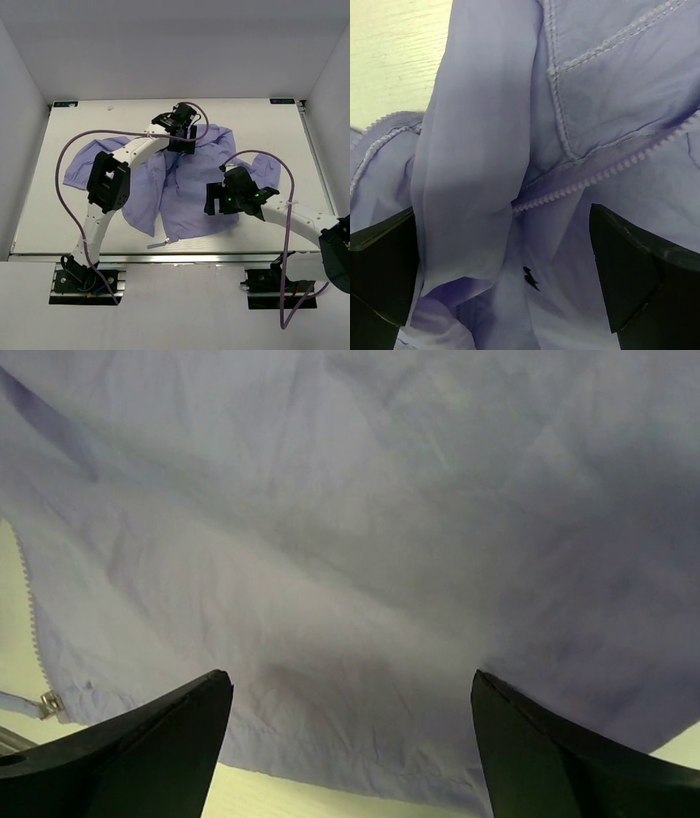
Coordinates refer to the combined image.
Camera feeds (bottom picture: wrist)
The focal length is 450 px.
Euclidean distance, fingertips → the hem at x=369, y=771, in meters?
I estimate 0.064 meters.
